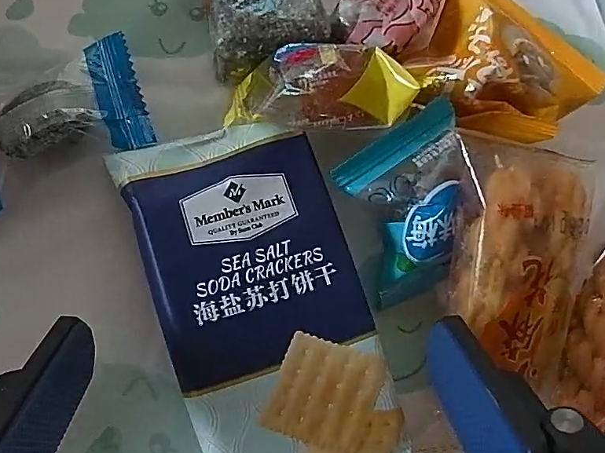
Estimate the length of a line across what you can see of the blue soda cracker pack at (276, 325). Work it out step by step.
Physical size ~ 5.3 cm
Edges: (170, 358), (365, 298)
Size in the image = sqrt((365 - 170)**2 + (358 - 298)**2) = 204 px
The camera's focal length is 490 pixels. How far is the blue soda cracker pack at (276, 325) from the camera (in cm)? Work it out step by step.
Distance = focal length * physical size / size in the image = 490 * 5.3 / 204 = 12.7 cm
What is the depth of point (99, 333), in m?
0.13
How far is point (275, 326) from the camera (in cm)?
12.1
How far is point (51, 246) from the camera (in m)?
0.14
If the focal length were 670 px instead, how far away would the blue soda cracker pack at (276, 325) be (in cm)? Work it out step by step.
Distance = focal length * physical size / size in the image = 670 * 5.3 / 204 = 17.4 cm
